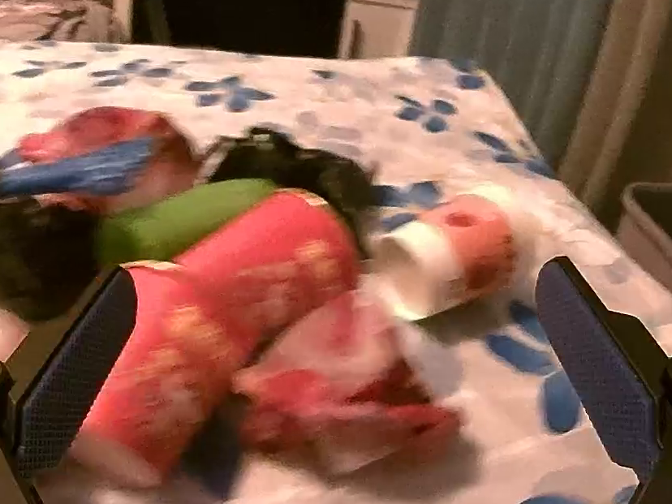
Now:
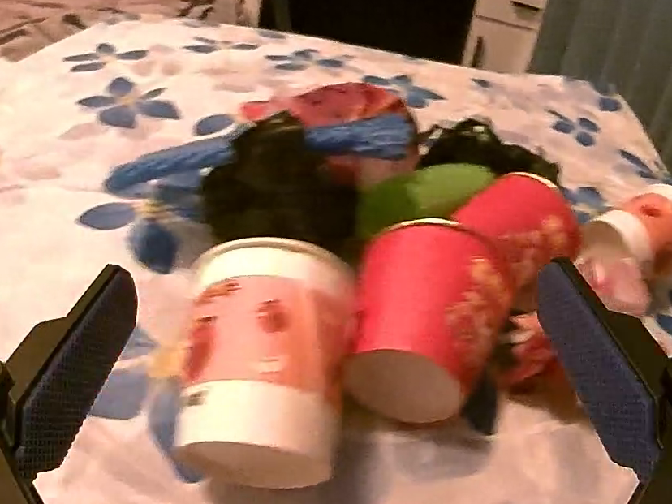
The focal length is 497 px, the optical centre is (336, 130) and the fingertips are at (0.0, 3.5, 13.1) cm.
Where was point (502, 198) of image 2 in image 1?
[256, 224]
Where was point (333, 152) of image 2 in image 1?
[47, 191]
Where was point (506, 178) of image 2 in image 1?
[271, 197]
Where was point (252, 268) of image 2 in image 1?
out of view
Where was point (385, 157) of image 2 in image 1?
[101, 193]
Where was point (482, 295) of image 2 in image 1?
[181, 353]
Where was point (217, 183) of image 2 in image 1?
out of view
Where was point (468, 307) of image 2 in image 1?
[156, 368]
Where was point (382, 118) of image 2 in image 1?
[127, 144]
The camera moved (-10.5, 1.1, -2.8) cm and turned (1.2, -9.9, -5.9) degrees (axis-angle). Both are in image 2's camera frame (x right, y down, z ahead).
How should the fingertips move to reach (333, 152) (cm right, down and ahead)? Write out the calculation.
In image 1: (47, 191)
Lens distortion: too large to triangulate
Estimated depth ~ 27.4 cm
Right of the camera = (x - centre x) * depth / focal length = (333 - 336) * 27.4 / 497 = -0.2 cm
Down from the camera = (y - centre y) * depth / focal length = (152 - 130) * 27.4 / 497 = 1.2 cm
From the fingertips = (right, down, depth) - fingertips = (-0.2, 1.2, 27.4) - (0.0, 3.5, 13.1) = (-0.2, -2.3, 14.3) cm
Is that point where the fingertips would close? no
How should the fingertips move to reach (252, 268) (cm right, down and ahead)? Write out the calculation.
In image 1: out of view, so can't triangulate
Estimated depth ~ 18.2 cm
Right of the camera ~ -3.2 cm
Down from the camera ~ 5.2 cm
From the fingertips = (right, down, depth) - fingertips = (-3.2, 5.2, 18.2) - (0.0, 3.5, 13.1) = (-3.2, 1.7, 5.1) cm
Is that point where the fingertips would close? no
